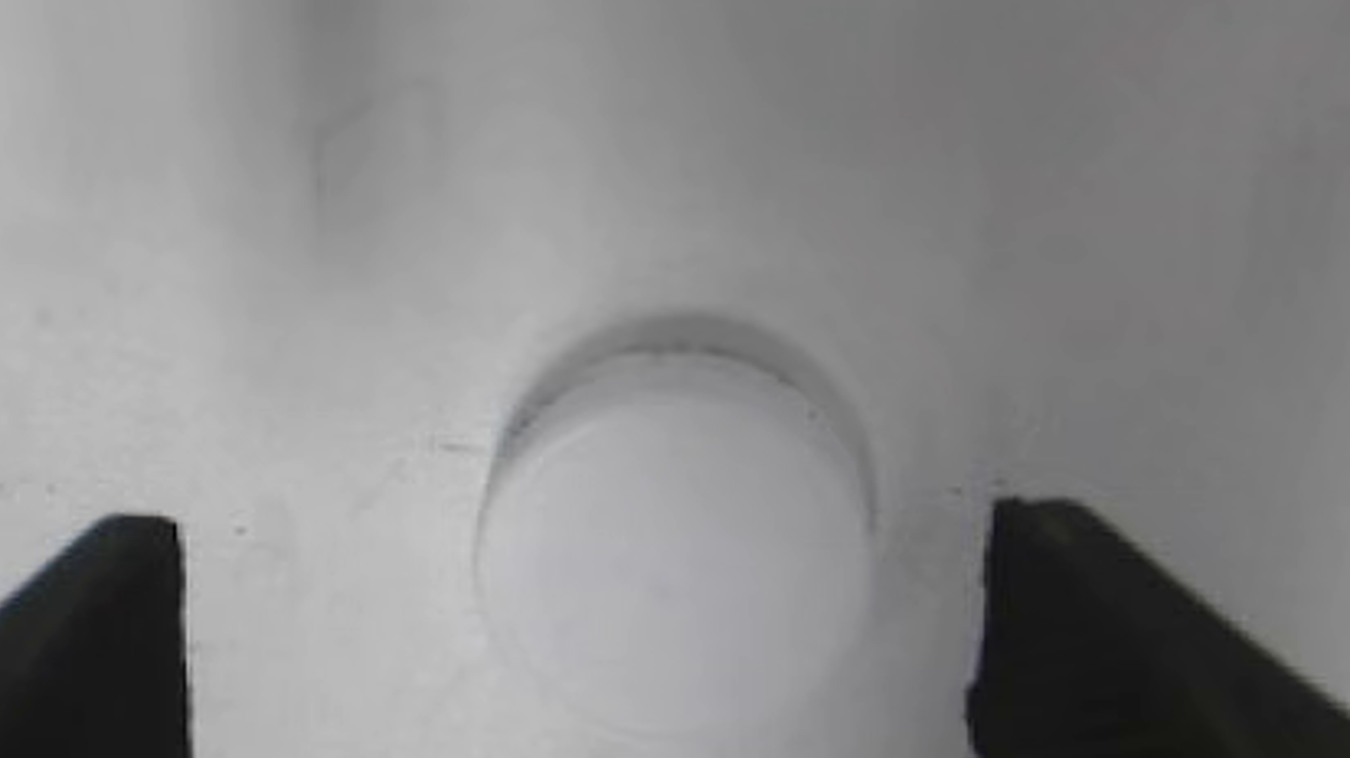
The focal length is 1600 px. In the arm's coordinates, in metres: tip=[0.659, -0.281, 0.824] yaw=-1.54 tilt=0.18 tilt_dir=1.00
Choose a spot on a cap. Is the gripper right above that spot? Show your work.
Cap: at (678, 524)
Going straight down, the gripper lands at: (639, 415)
Gap right in the image ≈ 0.004 m
Gap up in the image ≈ -0.012 m
Image right, in the arm's axes = (cos(yaw), sin(yaw)) = (cos(-1.54), sin(-1.54)) = (0.031, -1.000)
Image up, in the arm's axes = (-sin(yaw), cos(yaw)) = (1.000, 0.031)
Move = gap right × image right + gap up × image up = 0.004 × (0.031, -1.000) + (-0.012) × (1.000, 0.031) = (-0.012, -0.004) m
New position = tip + move = (0.659, -0.281) + (-0.012, -0.004) = (0.647, -0.285) m
Distance to move = √((-0.012)² + (-0.004)²) = 0.013 m
Lined up (within 0.02 m)? 0.013 < 0.02, so yes
